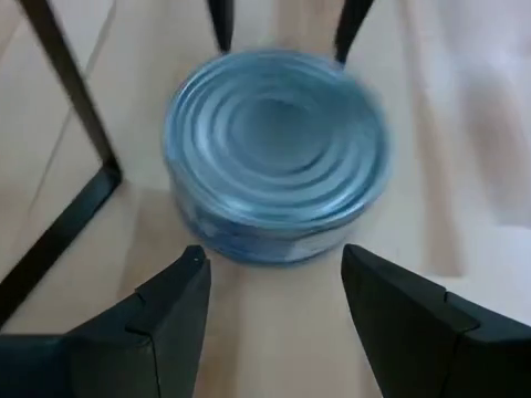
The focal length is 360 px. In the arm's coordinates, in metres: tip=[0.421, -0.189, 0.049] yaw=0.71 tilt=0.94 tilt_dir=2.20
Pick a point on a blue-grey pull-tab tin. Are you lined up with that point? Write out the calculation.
Blue-grey pull-tab tin: pixel (276, 137)
Where the gripper would land, going straight down: (263, 295)
Error right in the picture ≈ 0.000 m
Error up in the picture ≈ 0.041 m
Picture right, in the arm's axes = (cos(yaw), sin(yaw)) = (cos(0.71), sin(0.71)) = (0.758, 0.652)
Picture up, in the arm's axes = (-sin(yaw), cos(yaw)) = (-0.652, 0.758)
Move = error right × picture right + error up × picture up = 0.000 × (0.758, 0.652) + 0.041 × (-0.652, 0.758) = (-0.027, 0.031) m
Goal = tip + move = (0.421, -0.189) + (-0.027, 0.031) = (0.394, -0.158) m
Length of the move = √((-0.027)² + 0.031²) = 0.041 m
Lined up (within 0.02 m)? 0.041 ≥ 0.02, so no
